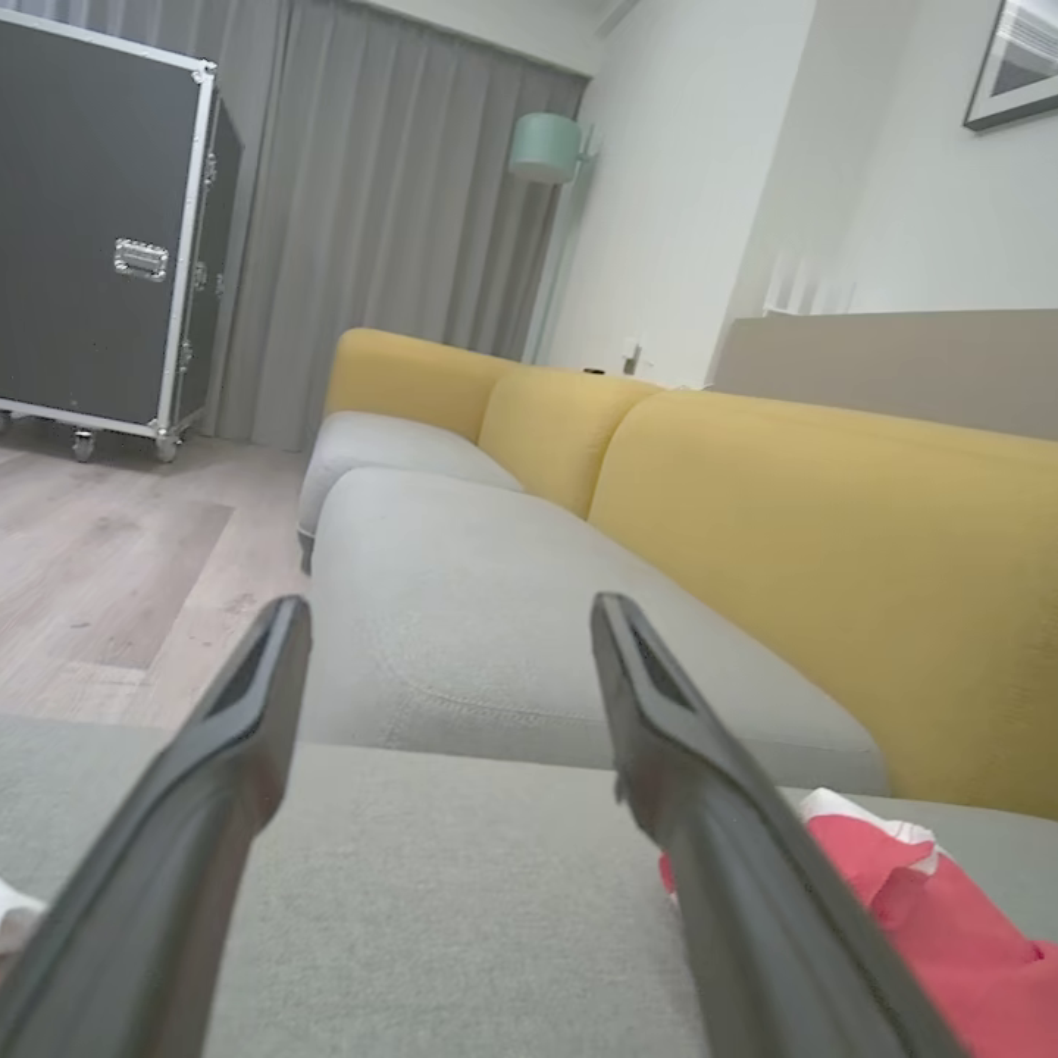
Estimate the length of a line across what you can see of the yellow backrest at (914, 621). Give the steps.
True size ~ 40.6 cm
Edges: (885, 756), (957, 427)
Size in pixels = sqrt((957 - 885)**2 + (756 - 427)**2) = 337 px
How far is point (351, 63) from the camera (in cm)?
316.7
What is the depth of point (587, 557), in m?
1.114
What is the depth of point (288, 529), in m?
2.201
